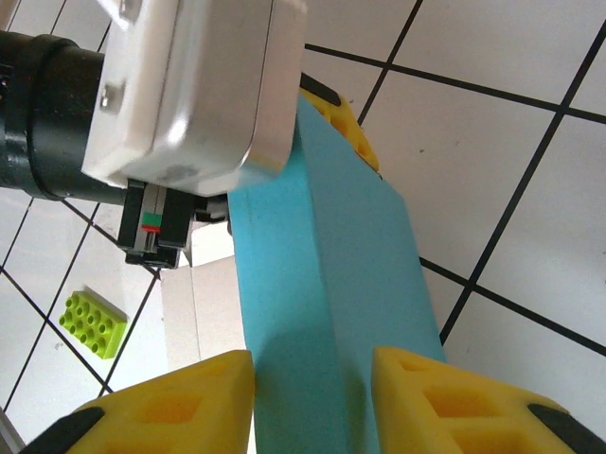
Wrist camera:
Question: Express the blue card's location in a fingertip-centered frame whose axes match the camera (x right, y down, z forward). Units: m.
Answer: (0.002, -0.018, -0.009)

